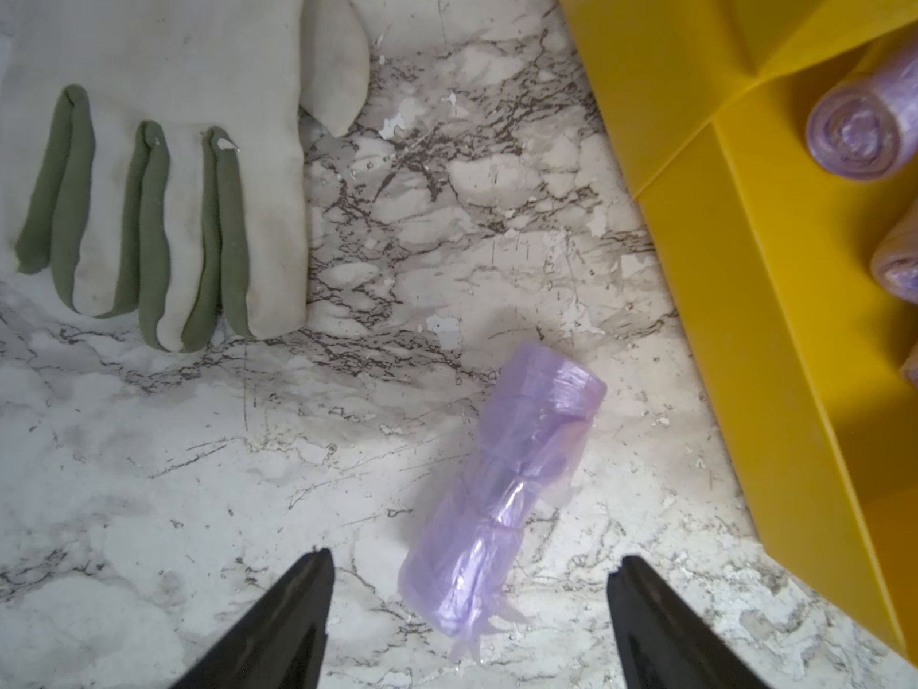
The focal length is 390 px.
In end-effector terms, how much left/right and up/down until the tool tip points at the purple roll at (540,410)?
2.7 centimetres to the right, 0.5 centimetres up
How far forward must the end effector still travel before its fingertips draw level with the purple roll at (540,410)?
about 5.7 centimetres
